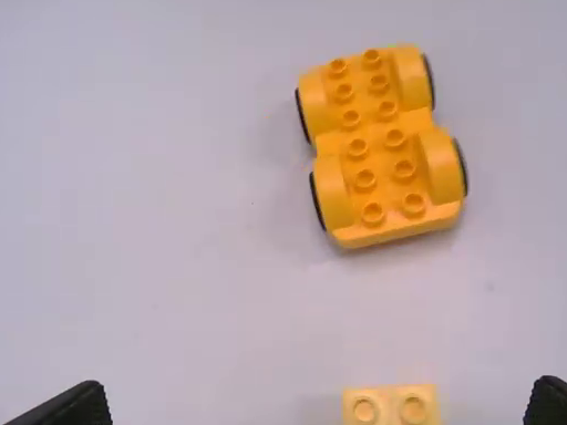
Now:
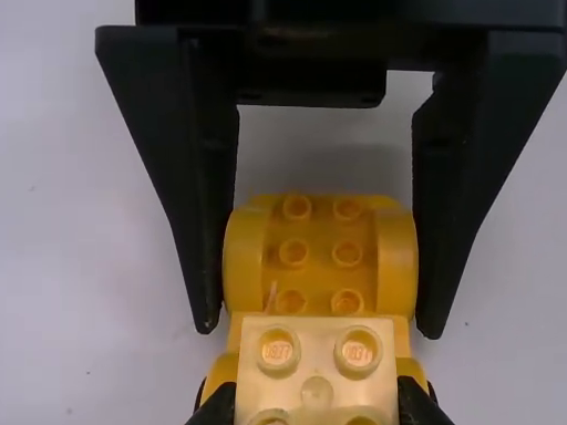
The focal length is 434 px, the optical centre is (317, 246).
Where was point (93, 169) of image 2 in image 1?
[206, 91]
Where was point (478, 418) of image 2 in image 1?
[517, 159]
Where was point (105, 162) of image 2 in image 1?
[212, 84]
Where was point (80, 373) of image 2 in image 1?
[247, 206]
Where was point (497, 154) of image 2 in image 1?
moved
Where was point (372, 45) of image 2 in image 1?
out of view
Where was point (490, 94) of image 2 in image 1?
out of view
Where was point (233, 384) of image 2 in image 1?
on the gripper
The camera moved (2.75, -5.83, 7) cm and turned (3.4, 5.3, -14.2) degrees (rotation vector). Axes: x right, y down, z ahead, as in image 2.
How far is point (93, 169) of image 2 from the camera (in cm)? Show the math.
In image 1: (206, 91)
Lens distortion: small
Corrected for the turn = (206, 91) rotated by (-3.4, -5.3, 14.2) degrees = (204, 89)
Parallax in x = 204 − 93 = 111 px
Pixels from centre = 204 − 317 = -113 px
Depth = (focal length × move right − pixels from centre × move ahead) / parallax = (434 × 2.75 − (-113) × 7) / 111 = (1193.5 − (-791)) / 111 = 1984.5 / 111 = 17.9 cm
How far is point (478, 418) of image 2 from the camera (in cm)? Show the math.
In image 1: (517, 159)
Lens distortion: small
Corrected for the turn = (517, 159) rotated by (-3.4, -5.3, 14.2) degrees = (481, 232)
Parallax in y = 232 − 418 = -186 px
Pixels from centre = 232 − 246 = -14 px
Depth = (focal length × move down − pixels from centre × move ahead) / parallax = (434 × (-5.83) − (-14) × 7) / (-186) = (-2530.22 − (-98)) / (-186) = -2432.22 / (-186) = 13.1 cm
